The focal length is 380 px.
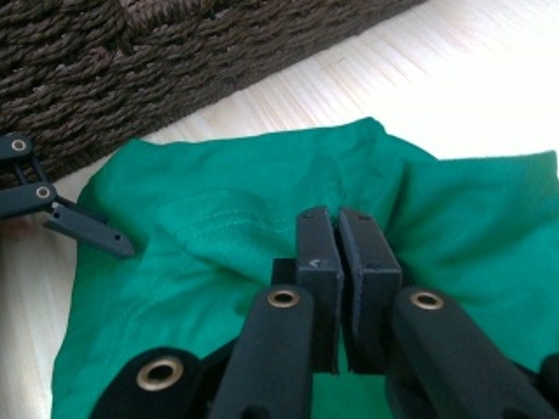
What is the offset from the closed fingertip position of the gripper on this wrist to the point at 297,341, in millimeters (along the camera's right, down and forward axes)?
(-11, 14, -52)

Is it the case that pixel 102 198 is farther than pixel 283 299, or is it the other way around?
pixel 102 198

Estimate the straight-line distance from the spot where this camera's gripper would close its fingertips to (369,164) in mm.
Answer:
101

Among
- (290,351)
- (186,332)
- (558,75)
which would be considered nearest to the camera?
(290,351)

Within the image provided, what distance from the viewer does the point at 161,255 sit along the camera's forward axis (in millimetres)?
194

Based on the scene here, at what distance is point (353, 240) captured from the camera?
0.283 ft

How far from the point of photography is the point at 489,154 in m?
0.203

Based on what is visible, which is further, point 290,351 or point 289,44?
point 289,44

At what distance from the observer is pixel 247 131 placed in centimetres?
23.2

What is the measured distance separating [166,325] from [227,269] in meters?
0.038

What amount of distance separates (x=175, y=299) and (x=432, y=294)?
0.460 feet

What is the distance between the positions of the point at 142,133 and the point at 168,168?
0.128ft

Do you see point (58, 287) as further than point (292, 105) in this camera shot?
No

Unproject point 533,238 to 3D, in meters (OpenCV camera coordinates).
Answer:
(0.120, 0.014, 0.174)

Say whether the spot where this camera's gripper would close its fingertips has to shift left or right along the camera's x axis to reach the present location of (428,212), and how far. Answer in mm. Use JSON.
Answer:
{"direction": "right", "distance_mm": 60}

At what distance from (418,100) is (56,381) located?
0.241m

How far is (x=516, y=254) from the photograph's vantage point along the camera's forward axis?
0.566ft

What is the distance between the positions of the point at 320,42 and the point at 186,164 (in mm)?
120

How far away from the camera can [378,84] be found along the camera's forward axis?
236 mm

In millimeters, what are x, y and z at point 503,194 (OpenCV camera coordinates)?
(109, -7, 179)

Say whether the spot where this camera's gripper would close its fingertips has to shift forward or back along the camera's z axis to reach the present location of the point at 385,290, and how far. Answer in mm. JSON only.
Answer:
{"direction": "back", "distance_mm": 38}

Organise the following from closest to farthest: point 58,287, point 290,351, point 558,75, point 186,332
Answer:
1. point 290,351
2. point 186,332
3. point 58,287
4. point 558,75

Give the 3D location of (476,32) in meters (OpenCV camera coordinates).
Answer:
(0.131, -0.118, 0.246)

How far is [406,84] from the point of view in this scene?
0.766ft

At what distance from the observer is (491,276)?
0.559 feet

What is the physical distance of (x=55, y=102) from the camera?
19.7 centimetres
